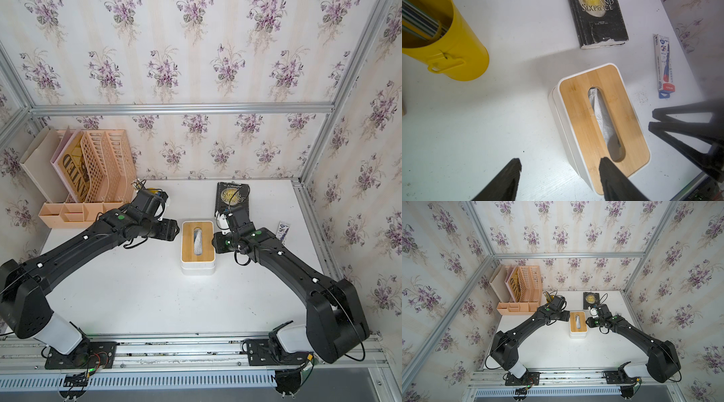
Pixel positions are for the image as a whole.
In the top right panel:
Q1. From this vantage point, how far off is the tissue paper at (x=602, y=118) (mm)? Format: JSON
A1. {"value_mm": 215}

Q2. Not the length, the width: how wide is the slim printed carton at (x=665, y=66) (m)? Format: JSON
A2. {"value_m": 0.045}

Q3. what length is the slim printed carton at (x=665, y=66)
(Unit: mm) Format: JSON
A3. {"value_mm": 197}

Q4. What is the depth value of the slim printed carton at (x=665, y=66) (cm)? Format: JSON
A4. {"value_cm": 35.9}

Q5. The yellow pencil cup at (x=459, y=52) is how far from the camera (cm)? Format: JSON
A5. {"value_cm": 16.5}

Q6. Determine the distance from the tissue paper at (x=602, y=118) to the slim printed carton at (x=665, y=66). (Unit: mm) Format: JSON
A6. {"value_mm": 320}

